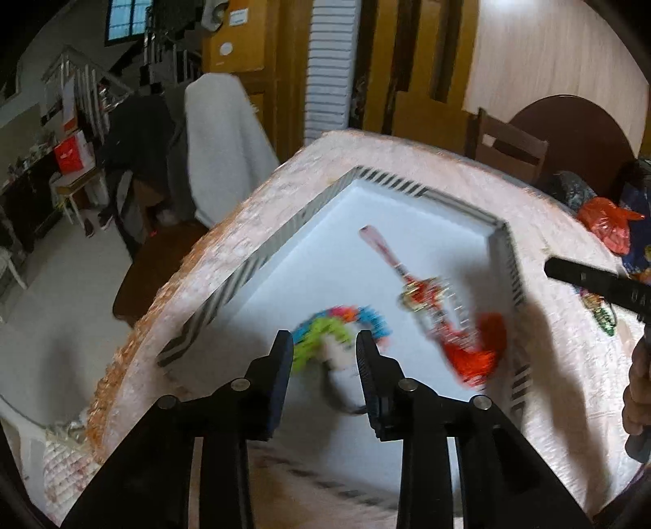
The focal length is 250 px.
Under 8 centimetres from the camera, the spot at (x=171, y=374)?
Answer: Nope
Estimate the camera's range to the spot at (x=502, y=163). I need it in cm.
Answer: 78.5
camera to the spot at (x=499, y=381) distance pls
I need it in cm.
Answer: 15.5
